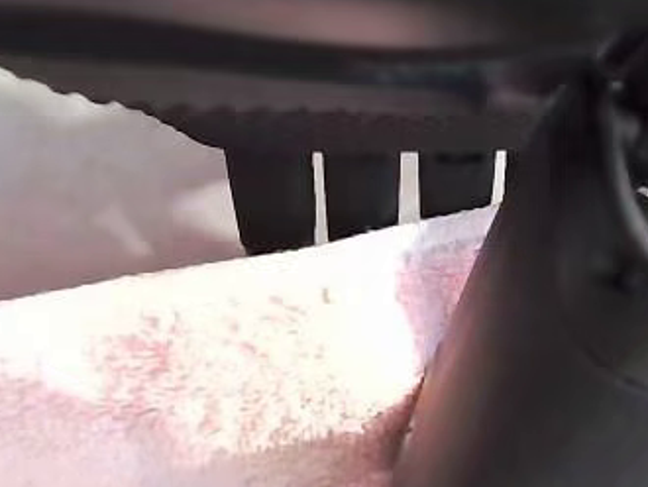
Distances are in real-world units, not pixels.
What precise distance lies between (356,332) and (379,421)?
18 mm

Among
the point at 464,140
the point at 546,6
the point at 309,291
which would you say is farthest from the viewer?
the point at 309,291

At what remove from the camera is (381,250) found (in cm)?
11.6

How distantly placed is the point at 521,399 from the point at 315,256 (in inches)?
2.35

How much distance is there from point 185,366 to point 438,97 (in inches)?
3.03

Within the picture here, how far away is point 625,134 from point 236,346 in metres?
0.083

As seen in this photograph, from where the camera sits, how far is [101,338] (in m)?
0.117

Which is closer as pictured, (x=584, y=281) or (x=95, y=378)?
(x=584, y=281)

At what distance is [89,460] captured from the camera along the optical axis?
0.127 metres

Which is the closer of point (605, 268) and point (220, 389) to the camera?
point (605, 268)

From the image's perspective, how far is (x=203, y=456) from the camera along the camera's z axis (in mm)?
121

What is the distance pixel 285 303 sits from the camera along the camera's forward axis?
11.6cm

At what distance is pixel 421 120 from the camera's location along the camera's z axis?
0.260ft

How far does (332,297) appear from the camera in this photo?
0.116m

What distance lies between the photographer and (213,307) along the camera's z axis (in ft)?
0.377

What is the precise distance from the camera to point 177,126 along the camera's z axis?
0.276 feet

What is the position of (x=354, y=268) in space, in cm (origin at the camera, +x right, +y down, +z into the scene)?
(0.6, 0.5, 11.6)

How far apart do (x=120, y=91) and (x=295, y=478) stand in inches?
3.30

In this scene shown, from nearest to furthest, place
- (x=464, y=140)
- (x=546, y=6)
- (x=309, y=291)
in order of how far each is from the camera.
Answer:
(x=546, y=6) < (x=464, y=140) < (x=309, y=291)

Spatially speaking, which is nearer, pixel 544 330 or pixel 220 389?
pixel 544 330

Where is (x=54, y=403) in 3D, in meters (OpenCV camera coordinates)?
(-0.051, 0.031, 0.123)

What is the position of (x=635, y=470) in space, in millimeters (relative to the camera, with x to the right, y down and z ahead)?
(33, 24, 57)
